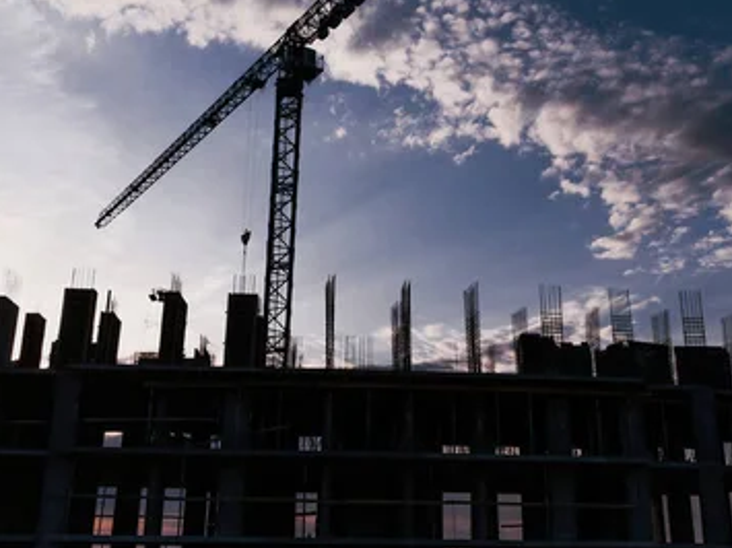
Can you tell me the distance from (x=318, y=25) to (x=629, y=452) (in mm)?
35200

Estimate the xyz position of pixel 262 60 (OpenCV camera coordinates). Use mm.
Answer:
(-6880, -14264, 56440)

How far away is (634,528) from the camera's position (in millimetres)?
28040

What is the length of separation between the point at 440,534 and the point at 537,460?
7.19 meters

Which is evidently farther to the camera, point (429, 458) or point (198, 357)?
point (198, 357)

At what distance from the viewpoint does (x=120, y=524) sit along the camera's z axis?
35724 mm

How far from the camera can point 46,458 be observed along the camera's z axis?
2772 cm

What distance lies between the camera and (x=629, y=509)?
28508mm

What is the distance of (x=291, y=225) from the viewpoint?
54.8m

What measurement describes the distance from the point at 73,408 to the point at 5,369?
2943mm

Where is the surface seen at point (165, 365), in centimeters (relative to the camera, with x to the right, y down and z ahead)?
(-648, 294, 2824)

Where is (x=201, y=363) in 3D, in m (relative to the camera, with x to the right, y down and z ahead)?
(-5.90, 3.18, 31.16)

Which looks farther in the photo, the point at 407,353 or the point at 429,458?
the point at 407,353

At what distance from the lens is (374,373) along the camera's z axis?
27838 millimetres

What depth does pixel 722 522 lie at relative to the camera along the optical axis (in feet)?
94.1

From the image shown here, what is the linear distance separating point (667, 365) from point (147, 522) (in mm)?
18781

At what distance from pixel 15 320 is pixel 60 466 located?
6409 millimetres

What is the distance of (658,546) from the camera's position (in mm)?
27365

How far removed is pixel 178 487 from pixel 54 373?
19.9 ft

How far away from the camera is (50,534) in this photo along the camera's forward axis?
2694 centimetres
